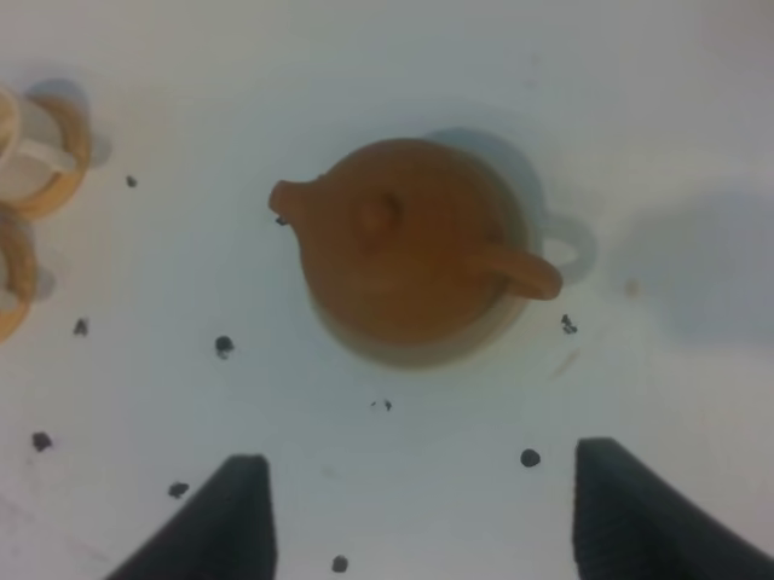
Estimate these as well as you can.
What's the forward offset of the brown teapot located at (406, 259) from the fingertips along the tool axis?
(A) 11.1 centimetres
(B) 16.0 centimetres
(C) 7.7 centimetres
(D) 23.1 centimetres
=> (B)
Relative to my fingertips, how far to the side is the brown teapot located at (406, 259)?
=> Right 0.9 centimetres
